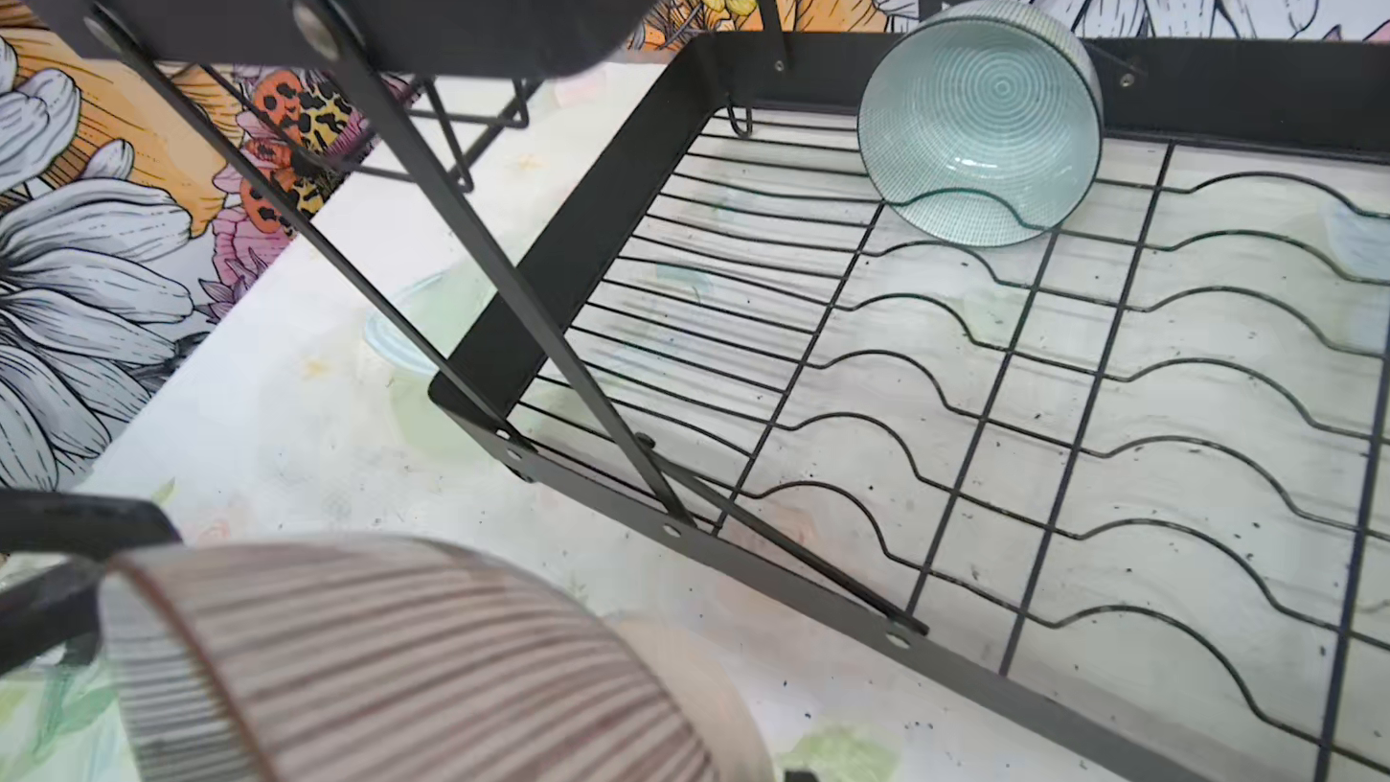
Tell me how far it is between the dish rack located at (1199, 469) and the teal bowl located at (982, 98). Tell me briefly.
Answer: Estimated: 7.3 in.
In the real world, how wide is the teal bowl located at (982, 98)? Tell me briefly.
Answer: 4.3 in or so.
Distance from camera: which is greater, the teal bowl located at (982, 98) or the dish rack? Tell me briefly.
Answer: the teal bowl
